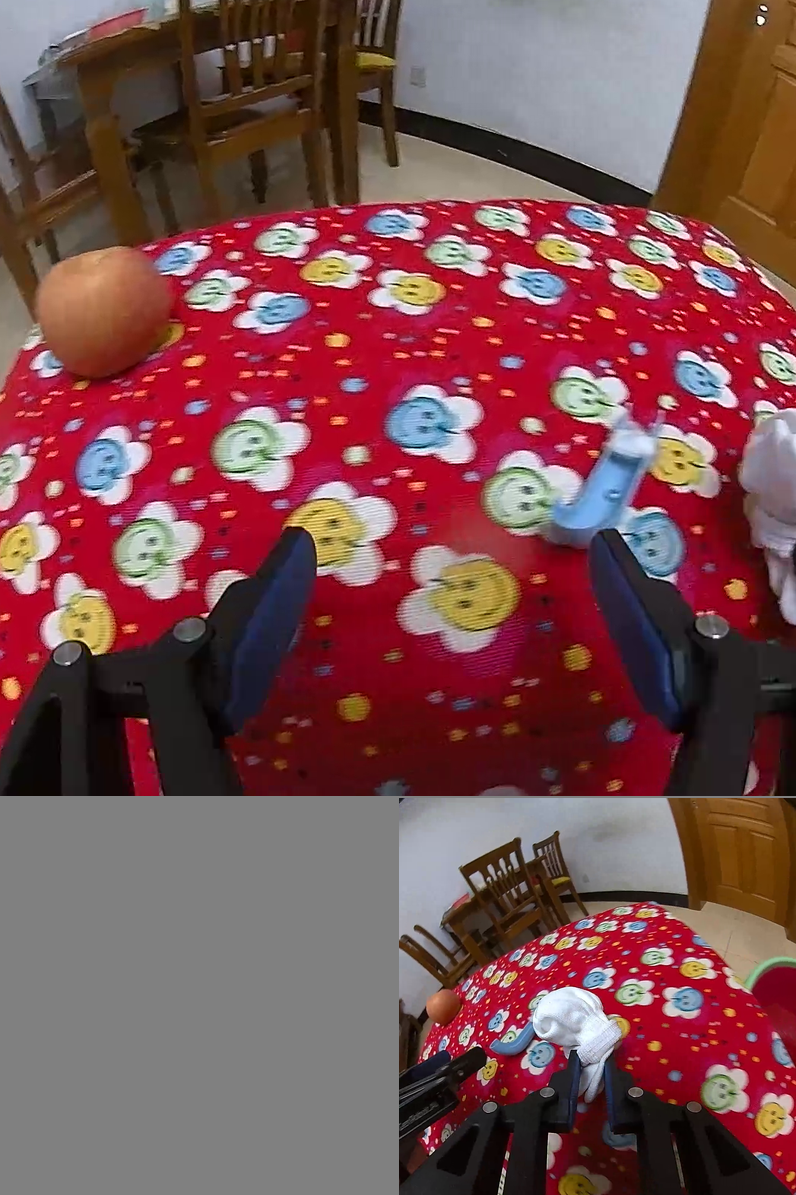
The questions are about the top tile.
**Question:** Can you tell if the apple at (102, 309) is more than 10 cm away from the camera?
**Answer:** yes

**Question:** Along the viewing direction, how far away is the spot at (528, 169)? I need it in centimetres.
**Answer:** Measured from the camera, the spot at (528, 169) is 164.6 cm away.

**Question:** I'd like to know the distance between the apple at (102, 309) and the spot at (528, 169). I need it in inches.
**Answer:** Going straight from the apple at (102, 309) to the spot at (528, 169) covers 71.2 in.

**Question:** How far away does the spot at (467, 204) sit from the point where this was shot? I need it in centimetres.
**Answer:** In this image, the depth of the spot at (467, 204) is roughly 31.2 cm.

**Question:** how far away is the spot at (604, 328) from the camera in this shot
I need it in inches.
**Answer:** The distance between the lens and the spot at (604, 328) is 9.0 in.

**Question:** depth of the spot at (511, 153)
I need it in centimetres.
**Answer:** The spot at (511, 153) is at a depth of 165.1 cm.

